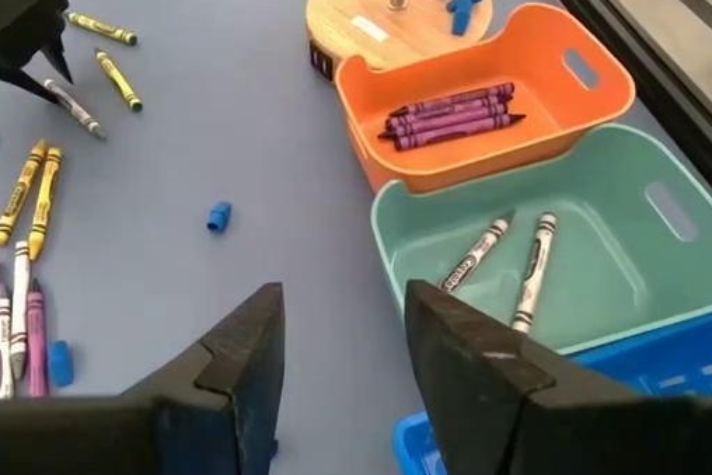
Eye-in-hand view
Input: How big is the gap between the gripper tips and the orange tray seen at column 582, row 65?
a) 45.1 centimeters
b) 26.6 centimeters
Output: b)
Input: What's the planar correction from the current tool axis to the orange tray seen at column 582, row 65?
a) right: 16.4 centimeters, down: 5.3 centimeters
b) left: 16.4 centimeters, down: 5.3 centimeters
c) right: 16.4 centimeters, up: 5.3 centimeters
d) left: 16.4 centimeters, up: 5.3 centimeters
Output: c)
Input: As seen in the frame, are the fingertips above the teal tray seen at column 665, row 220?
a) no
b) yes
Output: a)
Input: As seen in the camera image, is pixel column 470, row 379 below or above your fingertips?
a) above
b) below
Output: b)
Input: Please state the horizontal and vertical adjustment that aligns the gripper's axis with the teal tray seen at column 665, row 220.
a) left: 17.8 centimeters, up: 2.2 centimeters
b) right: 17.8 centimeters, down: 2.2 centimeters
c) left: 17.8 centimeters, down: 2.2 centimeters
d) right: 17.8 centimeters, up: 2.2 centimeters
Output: b)
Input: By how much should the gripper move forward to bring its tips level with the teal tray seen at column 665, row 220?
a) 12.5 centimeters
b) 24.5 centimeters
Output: a)
